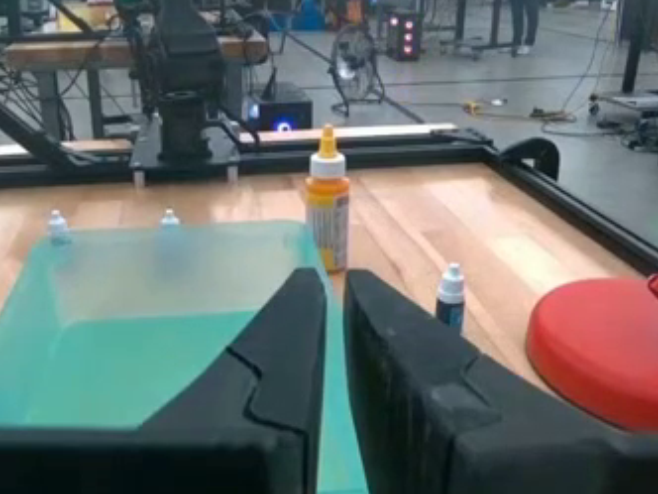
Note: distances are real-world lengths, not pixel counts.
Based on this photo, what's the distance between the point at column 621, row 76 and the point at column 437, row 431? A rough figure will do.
195 inches.

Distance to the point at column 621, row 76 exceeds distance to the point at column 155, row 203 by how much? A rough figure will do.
149 inches.

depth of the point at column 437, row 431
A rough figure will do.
3 inches.

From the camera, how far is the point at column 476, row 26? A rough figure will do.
181 inches.

